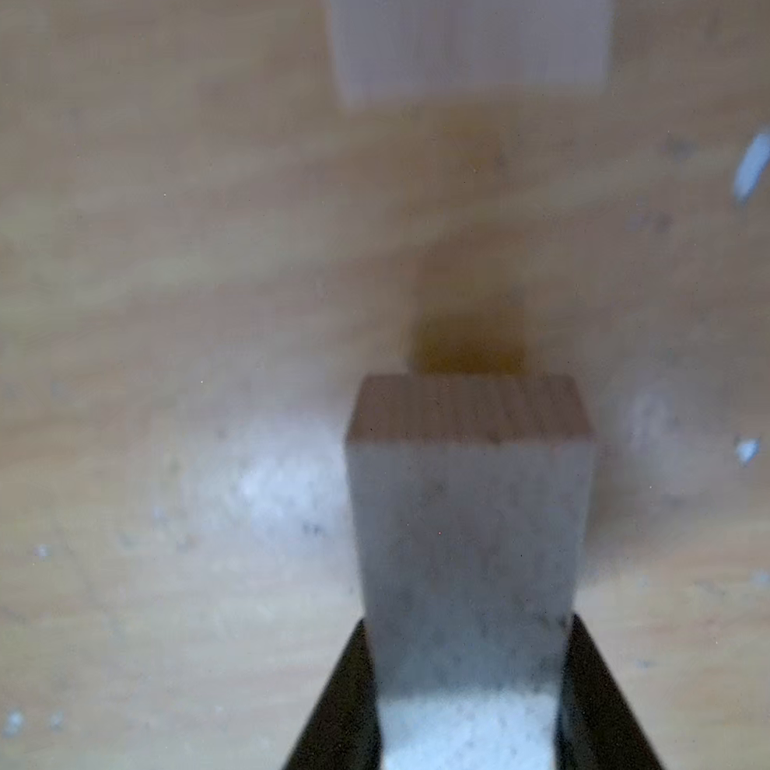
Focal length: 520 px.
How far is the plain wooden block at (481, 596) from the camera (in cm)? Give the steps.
Physical size ≈ 2.9 cm
Endpoints: (364, 596), (572, 596)
Size in pixels = 572 − 364 = 208 px
Distance = focal length × physical size / size in pixels = 520 × 2.9 / 208 = 7.2 cm
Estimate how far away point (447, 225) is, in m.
0.075
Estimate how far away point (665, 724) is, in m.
0.119
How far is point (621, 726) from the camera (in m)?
0.069
